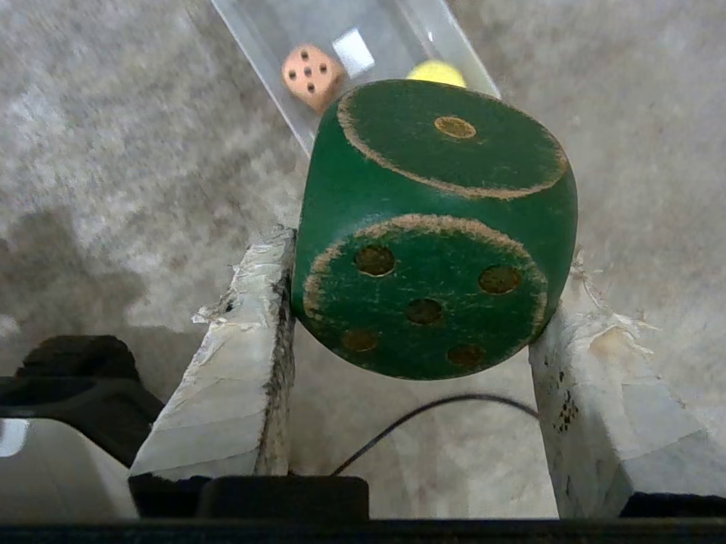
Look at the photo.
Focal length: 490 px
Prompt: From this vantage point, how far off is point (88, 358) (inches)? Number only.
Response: 18.7

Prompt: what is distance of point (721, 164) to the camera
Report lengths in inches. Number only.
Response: 20.0

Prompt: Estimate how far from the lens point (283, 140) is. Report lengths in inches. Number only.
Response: 20.9

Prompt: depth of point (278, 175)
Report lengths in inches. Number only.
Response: 21.1

